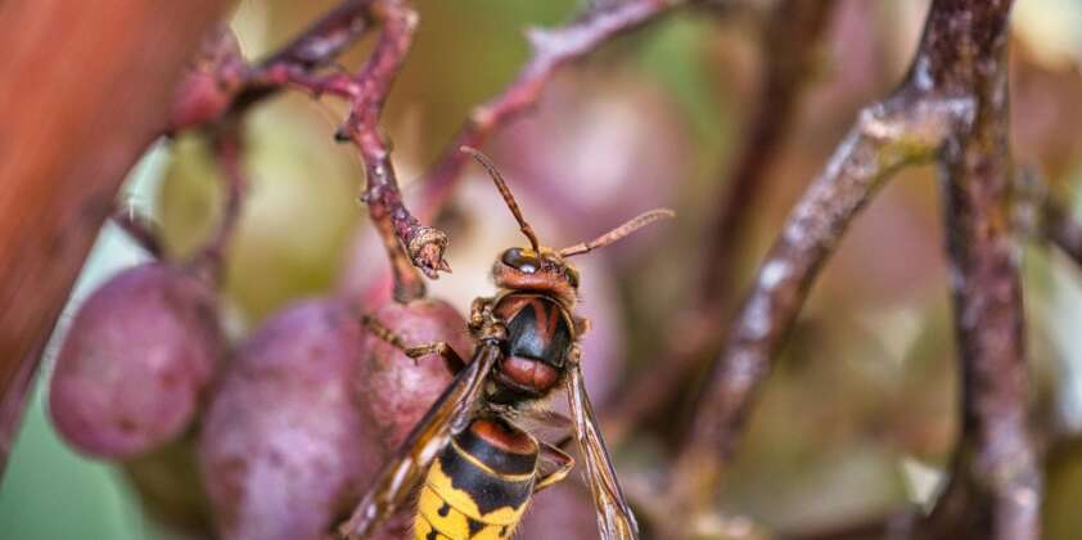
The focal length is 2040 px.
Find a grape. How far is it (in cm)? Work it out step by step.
Position in the image: (136, 363)
Endpoints: (80, 450), (188, 273)
Size in pixels = √((188 − 80)² + (450 − 273)²) = 207 px
True size ≈ 1.5 cm
Depth = focal length × true size / size in pixels = 2040 × 1.5 / 207 = 14.8 cm
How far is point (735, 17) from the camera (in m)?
0.188
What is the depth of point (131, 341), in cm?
15.2
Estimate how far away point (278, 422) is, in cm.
14.9
